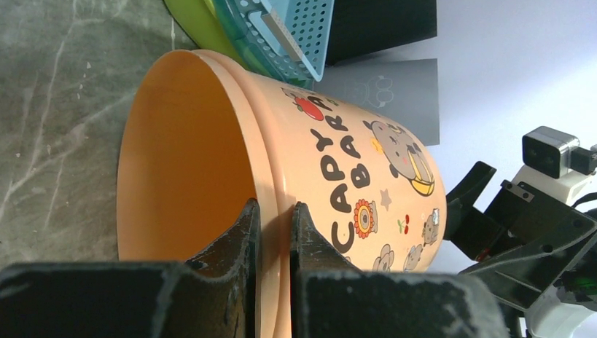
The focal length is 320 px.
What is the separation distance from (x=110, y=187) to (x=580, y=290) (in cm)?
52.1

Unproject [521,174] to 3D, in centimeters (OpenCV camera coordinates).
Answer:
(24.3, 0.6, 34.3)

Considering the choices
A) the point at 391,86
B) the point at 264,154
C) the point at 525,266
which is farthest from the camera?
the point at 391,86

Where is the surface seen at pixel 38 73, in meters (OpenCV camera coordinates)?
(-0.201, -0.073, 0.237)

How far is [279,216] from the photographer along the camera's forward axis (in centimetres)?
11.9

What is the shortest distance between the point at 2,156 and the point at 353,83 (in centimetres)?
61.3

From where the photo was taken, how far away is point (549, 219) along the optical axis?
30.1 cm

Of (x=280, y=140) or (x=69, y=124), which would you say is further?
(x=69, y=124)

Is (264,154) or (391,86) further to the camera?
(391,86)

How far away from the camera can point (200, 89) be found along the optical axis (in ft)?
0.729

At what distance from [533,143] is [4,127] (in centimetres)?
45.7

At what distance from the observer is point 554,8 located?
728mm

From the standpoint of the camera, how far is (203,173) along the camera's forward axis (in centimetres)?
25.7

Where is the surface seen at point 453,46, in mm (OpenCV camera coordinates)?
(401, -319, 818)

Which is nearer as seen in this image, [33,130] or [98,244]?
[33,130]

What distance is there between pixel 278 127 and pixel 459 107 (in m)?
0.805

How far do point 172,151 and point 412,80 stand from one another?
55.1cm

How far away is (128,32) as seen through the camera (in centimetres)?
30.8

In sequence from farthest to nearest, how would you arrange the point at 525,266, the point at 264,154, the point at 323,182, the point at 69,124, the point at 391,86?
the point at 391,86 → the point at 525,266 → the point at 69,124 → the point at 323,182 → the point at 264,154

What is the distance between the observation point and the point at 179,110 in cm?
24.1

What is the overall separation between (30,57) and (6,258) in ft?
0.486

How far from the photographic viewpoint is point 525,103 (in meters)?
0.759

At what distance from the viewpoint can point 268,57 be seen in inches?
14.91
